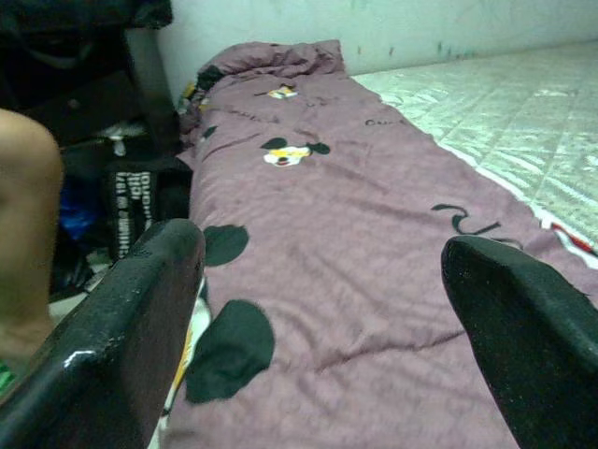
Tell me the distance from the viewpoint to the point at x=521, y=222. I need it in mm. A rough figure will do. Don't use digits.
four hundred twenty-two millimetres
Need the closer of the point at x=281, y=352 and the point at x=215, y=245 to the camera.
the point at x=281, y=352
What's the straight distance from the point at x=326, y=53 over to the point at x=521, y=222 (mm)? A rough figure will do. Don't use digits.
one thousand sixteen millimetres
What's the distance from my viewpoint to the point at x=444, y=230 (mm)? A rough figure will do. Don't use digits.
four hundred twenty-nine millimetres
which of the point at x=326, y=53 and the point at x=440, y=231 does the camera see from farther away
the point at x=326, y=53
What's the z-distance of the point at x=217, y=62 from the camera (mm)? A rough figure will do. Don't use digits.
one thousand two hundred forty-eight millimetres
